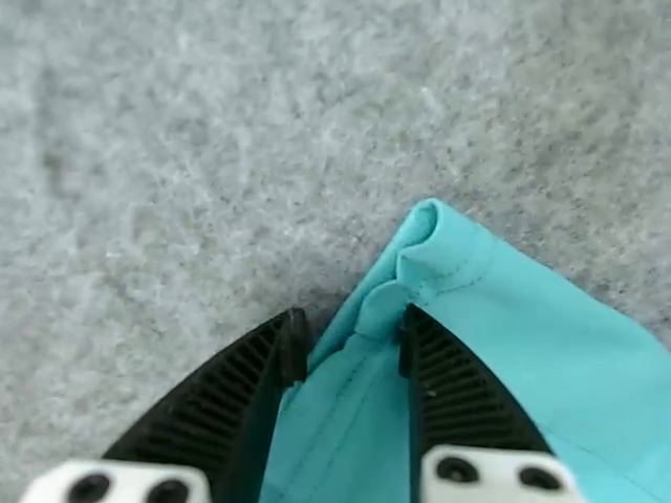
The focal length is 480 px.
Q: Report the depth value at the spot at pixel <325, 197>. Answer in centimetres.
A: 11.0cm
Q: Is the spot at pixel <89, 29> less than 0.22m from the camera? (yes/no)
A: Yes
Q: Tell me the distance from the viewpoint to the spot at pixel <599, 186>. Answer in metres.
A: 0.118m
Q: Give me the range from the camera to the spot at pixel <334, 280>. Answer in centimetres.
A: 11.7cm
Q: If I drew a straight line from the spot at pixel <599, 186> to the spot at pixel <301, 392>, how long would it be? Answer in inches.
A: 3.6in
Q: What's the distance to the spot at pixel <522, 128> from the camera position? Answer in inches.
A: 4.3in
